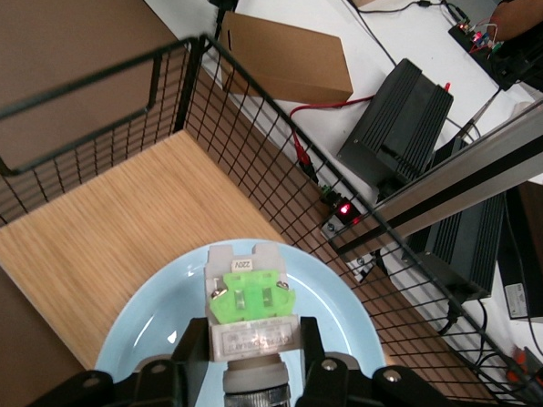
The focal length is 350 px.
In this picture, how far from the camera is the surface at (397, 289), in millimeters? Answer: Depth: 489 millimeters.
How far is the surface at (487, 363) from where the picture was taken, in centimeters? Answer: Roughly 48.5 centimeters from the viewpoint.
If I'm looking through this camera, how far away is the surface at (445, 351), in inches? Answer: That's 18.2 inches.
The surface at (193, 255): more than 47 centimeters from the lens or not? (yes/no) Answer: No
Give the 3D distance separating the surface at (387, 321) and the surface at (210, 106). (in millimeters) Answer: It comes to 381 millimeters.
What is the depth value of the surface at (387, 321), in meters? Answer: I'd estimate 0.463 meters.
